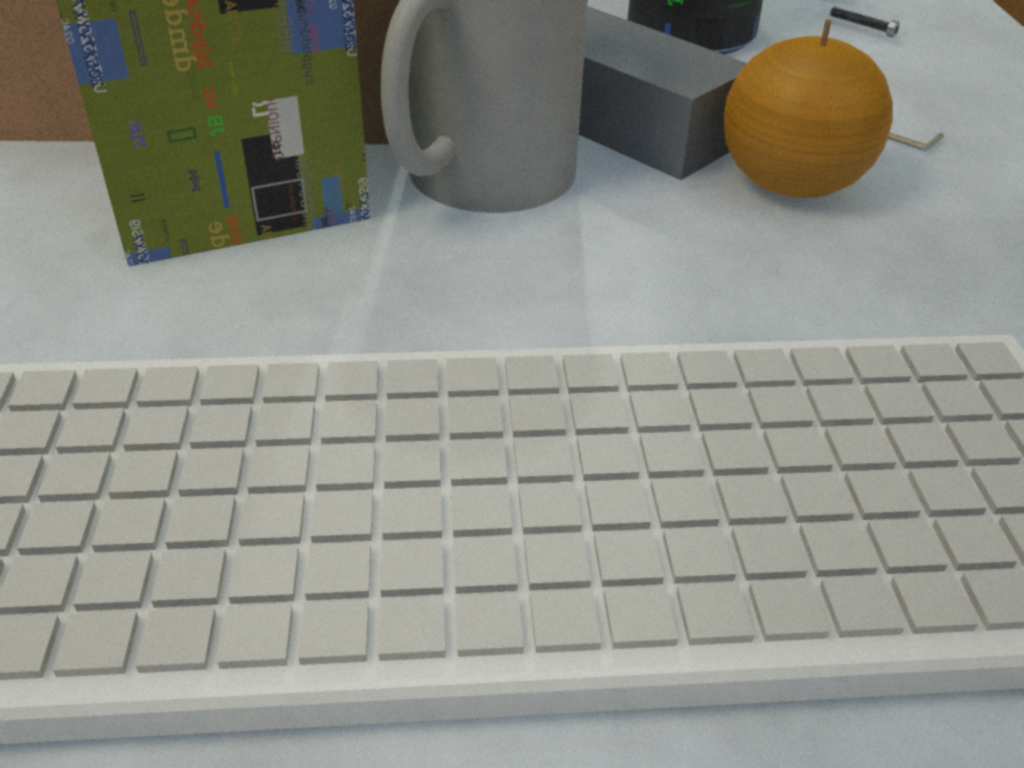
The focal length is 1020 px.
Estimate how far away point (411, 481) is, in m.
0.287
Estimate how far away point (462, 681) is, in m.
0.242
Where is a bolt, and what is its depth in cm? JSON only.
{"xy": [866, 21], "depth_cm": 58.9}
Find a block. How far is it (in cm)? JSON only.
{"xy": [654, 95], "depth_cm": 44.2}
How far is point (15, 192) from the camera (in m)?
0.434
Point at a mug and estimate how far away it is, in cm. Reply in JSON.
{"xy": [485, 99], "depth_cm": 39.7}
